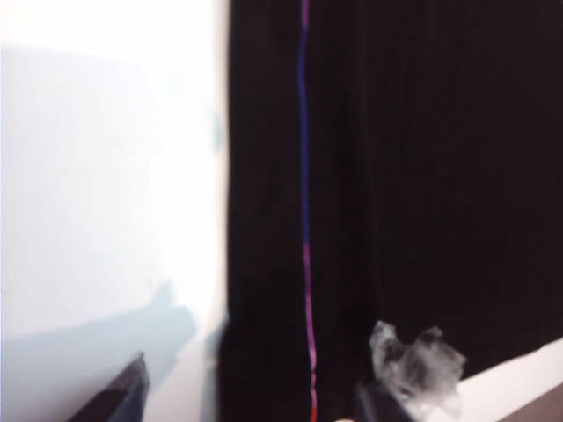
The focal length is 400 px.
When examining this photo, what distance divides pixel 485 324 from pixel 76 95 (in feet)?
0.766

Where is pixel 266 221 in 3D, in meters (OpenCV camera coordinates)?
(-0.008, 0.003, 0.140)

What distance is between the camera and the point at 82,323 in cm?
10.9

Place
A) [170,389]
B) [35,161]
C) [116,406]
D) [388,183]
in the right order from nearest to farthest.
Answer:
[116,406], [35,161], [170,389], [388,183]

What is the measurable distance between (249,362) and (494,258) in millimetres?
165

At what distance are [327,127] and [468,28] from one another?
10.6 centimetres

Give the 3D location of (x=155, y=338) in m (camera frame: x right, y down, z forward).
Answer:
(-0.040, 0.038, 0.121)

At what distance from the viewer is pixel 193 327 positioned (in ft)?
0.421

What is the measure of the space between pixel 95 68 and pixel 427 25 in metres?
0.141

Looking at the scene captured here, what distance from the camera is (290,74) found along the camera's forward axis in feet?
0.459

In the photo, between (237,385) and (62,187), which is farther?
(237,385)

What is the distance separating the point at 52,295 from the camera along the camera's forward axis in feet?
0.342

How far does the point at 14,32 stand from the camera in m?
0.095

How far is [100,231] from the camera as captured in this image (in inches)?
4.33

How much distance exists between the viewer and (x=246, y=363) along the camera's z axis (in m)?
0.140

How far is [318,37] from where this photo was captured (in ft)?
0.472

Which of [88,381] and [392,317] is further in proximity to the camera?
[392,317]

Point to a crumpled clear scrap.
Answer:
(418, 364)
